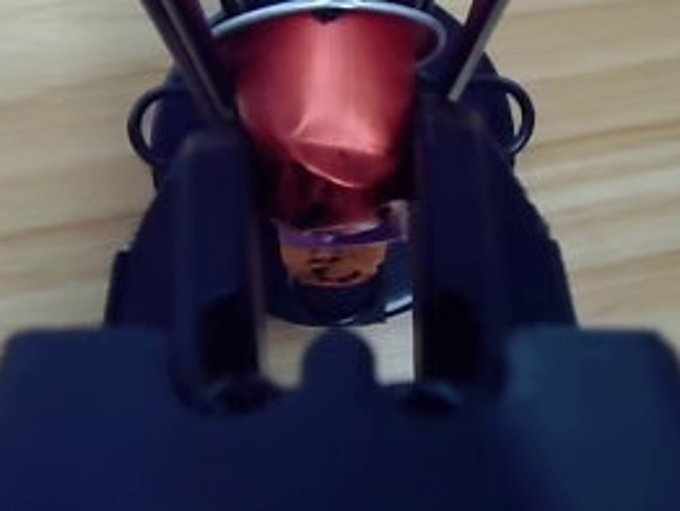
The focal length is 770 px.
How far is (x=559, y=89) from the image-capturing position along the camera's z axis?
242 millimetres

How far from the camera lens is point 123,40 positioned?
0.24 m

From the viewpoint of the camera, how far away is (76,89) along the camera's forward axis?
0.24 metres

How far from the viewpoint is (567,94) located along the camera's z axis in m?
0.24

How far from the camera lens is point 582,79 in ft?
0.80

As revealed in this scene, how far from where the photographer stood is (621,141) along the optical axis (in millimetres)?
241

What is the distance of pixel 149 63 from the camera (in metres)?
0.24

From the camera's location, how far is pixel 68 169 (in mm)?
235

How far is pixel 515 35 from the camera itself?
0.800ft
